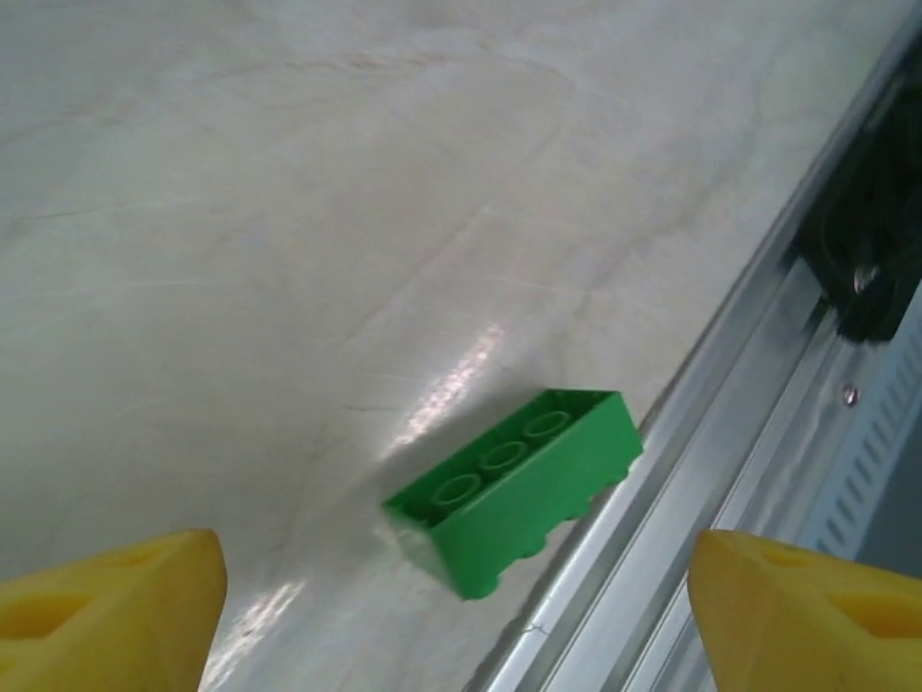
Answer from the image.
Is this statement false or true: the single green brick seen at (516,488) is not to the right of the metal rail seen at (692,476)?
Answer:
true
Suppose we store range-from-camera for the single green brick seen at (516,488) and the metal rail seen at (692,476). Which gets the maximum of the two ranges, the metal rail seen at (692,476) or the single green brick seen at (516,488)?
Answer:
the metal rail
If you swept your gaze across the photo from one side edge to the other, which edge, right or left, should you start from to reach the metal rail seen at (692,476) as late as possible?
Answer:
left
